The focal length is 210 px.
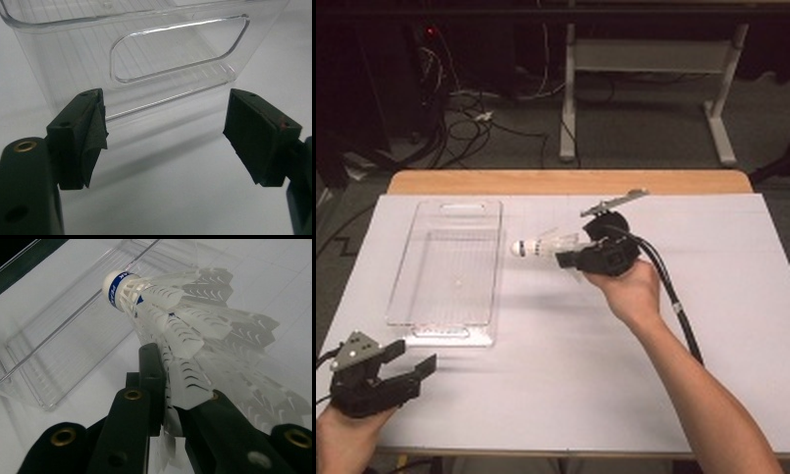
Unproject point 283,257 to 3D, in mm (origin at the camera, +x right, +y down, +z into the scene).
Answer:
(145, -113, 251)

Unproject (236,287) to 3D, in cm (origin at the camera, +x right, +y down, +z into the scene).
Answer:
(9.1, -7.8, 24.6)

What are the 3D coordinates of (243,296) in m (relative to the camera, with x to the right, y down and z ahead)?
(0.096, -0.066, 0.238)

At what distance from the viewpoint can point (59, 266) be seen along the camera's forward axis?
35.1cm

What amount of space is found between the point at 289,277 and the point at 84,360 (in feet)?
0.803

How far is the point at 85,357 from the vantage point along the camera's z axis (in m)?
0.247

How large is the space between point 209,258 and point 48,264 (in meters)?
0.278

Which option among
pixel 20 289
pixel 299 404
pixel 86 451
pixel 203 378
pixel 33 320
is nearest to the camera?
pixel 86 451

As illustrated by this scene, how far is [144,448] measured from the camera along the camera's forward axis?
53 millimetres

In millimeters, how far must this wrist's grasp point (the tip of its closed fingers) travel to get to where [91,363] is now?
150

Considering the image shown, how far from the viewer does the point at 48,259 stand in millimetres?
373

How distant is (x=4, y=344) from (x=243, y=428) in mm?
341

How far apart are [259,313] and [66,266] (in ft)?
0.997

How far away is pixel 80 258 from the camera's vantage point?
0.347m

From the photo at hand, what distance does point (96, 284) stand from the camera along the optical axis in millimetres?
303

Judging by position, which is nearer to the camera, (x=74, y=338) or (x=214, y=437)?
(x=214, y=437)

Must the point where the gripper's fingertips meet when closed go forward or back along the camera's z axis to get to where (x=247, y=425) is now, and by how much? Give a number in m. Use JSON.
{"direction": "back", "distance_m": 0.052}

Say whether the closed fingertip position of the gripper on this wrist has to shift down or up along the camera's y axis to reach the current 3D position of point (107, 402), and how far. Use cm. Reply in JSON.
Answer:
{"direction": "down", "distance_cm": 3.8}

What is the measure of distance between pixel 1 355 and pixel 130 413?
30.5 centimetres

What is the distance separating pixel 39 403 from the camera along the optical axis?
0.230 m

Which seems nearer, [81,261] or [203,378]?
[203,378]

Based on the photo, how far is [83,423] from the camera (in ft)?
0.687

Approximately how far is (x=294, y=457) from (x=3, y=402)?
0.965ft

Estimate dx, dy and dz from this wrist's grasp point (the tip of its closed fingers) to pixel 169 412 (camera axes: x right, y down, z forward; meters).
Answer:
(0.004, 0.013, -0.031)

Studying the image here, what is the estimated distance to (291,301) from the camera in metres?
0.222

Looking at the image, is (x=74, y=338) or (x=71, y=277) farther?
(x=71, y=277)

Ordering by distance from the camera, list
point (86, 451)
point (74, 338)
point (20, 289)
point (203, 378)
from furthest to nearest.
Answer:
point (20, 289)
point (74, 338)
point (203, 378)
point (86, 451)
